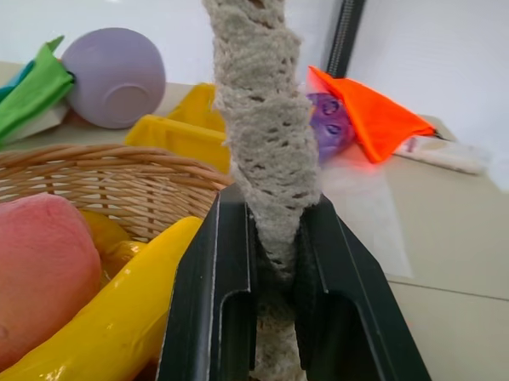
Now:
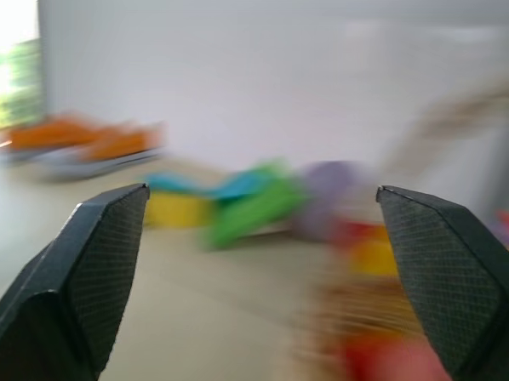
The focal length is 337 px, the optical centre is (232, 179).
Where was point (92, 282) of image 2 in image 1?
on the gripper
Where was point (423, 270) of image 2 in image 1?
on the gripper
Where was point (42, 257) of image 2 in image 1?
on the gripper
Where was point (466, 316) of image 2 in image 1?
on the gripper
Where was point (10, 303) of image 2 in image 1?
on the gripper
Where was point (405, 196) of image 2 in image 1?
on the gripper
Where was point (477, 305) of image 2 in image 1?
on the gripper
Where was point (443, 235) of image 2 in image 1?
on the gripper
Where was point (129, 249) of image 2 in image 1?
on the gripper
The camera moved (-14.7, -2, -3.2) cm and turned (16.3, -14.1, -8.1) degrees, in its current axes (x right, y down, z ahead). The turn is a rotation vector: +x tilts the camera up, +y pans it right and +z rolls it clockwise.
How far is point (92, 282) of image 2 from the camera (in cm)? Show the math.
Match in image 1: it moves with the camera, so can't triangulate
Estimated depth: about 6.4 cm
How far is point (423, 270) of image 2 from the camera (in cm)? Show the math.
Match in image 1: it moves with the camera, so can't triangulate
Estimated depth: about 7.9 cm
